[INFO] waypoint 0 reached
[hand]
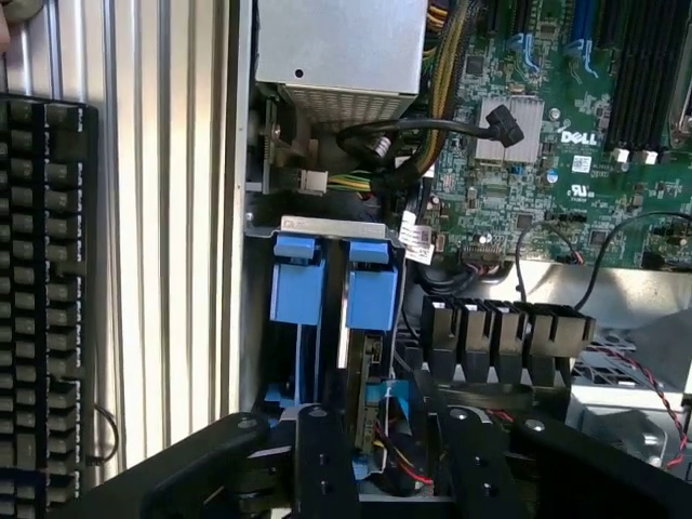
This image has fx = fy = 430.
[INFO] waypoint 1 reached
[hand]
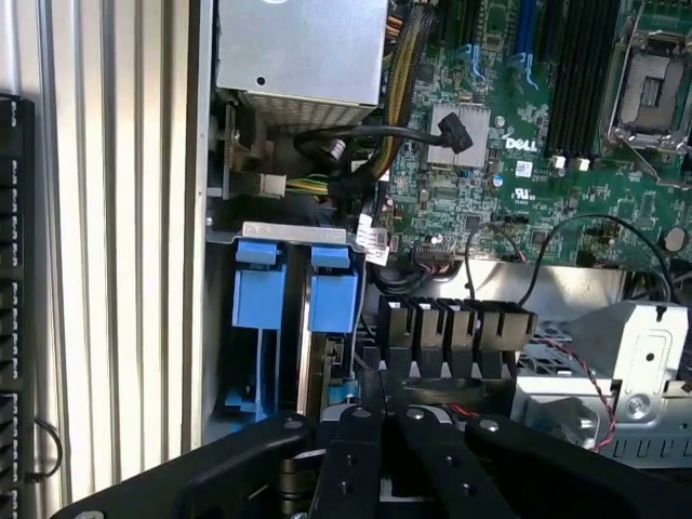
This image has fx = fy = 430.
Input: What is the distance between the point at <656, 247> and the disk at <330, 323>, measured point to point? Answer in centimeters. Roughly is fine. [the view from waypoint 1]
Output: 33 cm
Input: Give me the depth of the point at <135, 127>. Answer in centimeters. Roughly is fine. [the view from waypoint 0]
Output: 33 cm
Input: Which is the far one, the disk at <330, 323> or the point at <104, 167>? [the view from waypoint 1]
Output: The point at <104, 167>
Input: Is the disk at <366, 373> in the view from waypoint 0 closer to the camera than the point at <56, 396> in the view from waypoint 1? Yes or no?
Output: Yes
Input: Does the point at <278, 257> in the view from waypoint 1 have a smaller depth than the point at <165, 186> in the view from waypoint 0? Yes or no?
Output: Yes
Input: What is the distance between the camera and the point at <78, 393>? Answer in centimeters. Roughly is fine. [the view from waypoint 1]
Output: 36 cm
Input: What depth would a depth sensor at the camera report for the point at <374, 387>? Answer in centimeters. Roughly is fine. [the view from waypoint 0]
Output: 20 cm
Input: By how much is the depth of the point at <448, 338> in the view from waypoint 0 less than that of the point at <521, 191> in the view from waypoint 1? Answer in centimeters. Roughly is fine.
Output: 8 cm
